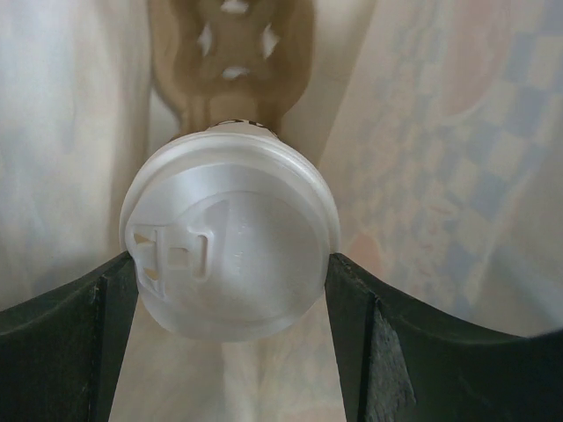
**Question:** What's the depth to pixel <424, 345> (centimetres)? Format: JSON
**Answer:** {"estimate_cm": 6.7}

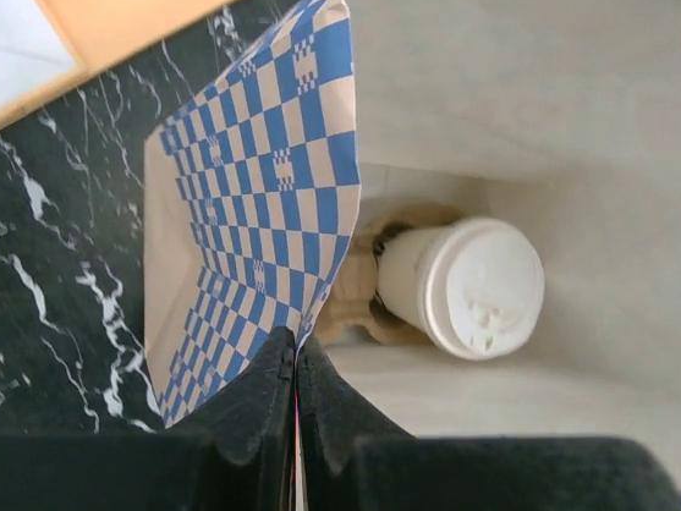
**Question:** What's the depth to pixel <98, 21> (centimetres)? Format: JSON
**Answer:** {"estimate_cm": 37.3}

